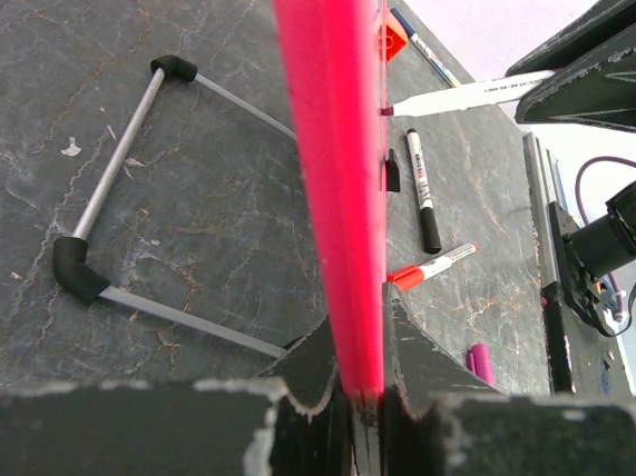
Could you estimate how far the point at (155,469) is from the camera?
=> roughly 3.3 cm
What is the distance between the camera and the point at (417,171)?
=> roughly 40.5 cm
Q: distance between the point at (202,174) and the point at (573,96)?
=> roughly 18.0 cm
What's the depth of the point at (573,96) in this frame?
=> roughly 18.9 cm
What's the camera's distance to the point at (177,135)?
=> roughly 26.0 cm
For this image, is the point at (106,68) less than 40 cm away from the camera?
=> yep
